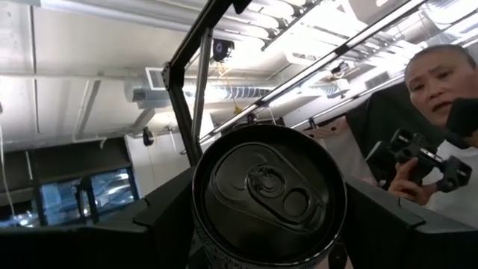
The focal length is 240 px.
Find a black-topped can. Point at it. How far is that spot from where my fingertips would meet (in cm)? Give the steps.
Where the fingertips would meet: pixel (263, 179), depth ≈ 11.0 cm
Black-topped can: pixel (269, 195), depth ≈ 8.9 cm
Ahead = object depth - fingertip depth = 8.9 - 11.0 = -2.1 cm
Right of the fingertips ≈ 0.0 cm
Down from the fingertips ≈ 0.2 cm
Distance = √(ahead² + right² + down²) = √((-2.1)² + 0.0² + 0.2²) = 2.1 cm
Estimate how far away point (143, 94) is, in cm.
216.7
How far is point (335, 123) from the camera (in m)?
1.677
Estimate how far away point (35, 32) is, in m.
1.490
